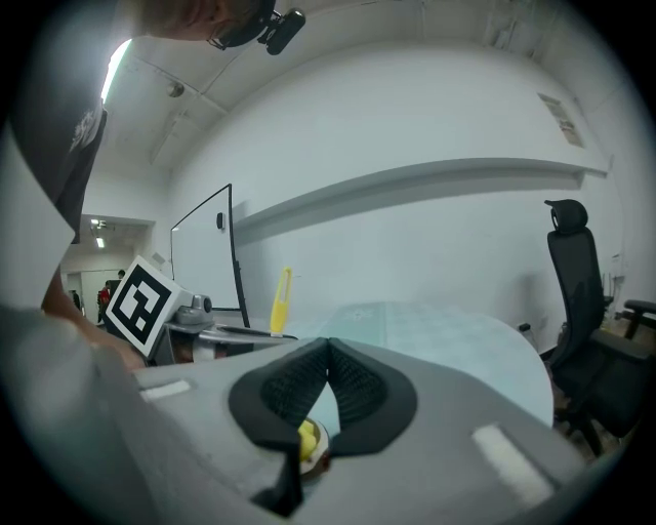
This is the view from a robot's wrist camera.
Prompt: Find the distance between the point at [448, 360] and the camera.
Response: Approx. 296 millimeters

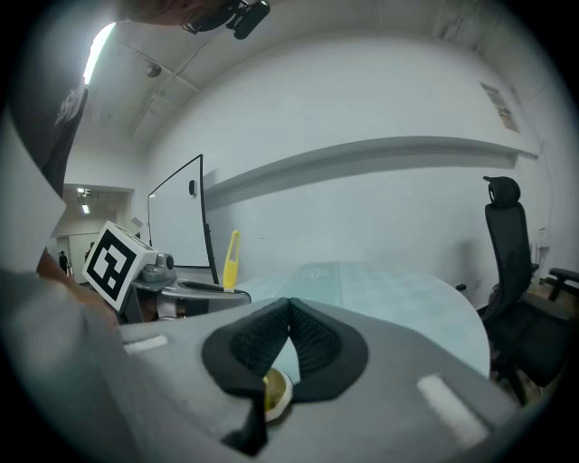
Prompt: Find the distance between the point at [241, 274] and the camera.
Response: Approx. 1234 millimeters

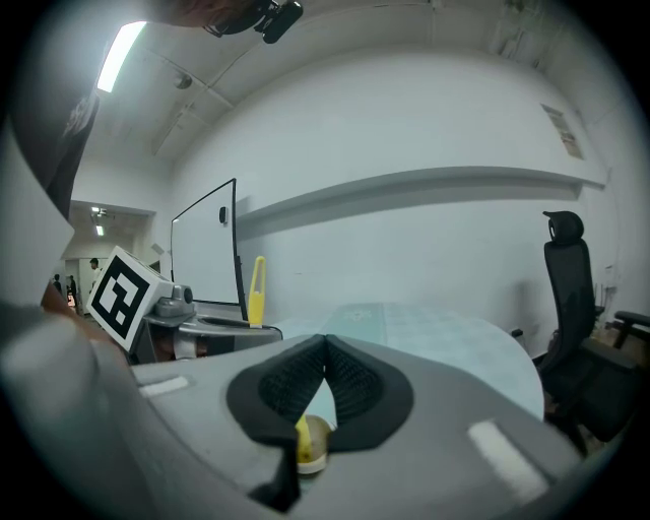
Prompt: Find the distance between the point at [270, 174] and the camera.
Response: Approx. 1041 millimeters

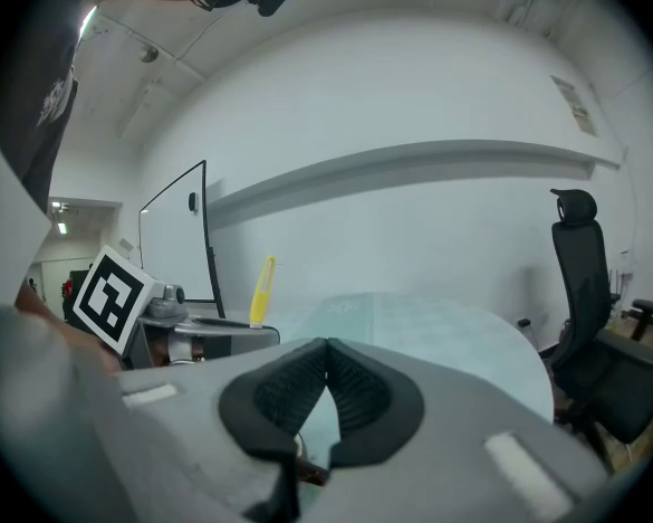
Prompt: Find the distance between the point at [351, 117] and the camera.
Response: Approx. 738 millimeters

